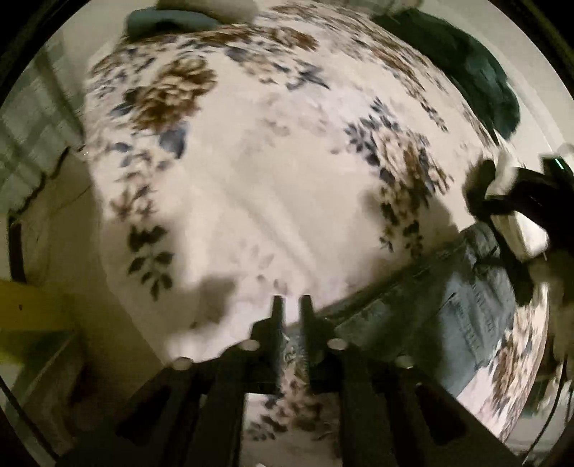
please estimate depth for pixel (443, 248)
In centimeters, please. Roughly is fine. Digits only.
26
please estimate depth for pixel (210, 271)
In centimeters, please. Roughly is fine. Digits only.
20
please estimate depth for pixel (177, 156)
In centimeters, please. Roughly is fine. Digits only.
22
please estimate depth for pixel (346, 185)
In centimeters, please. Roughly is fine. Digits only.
25
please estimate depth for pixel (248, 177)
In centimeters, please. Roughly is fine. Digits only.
23
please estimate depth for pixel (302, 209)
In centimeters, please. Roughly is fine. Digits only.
23
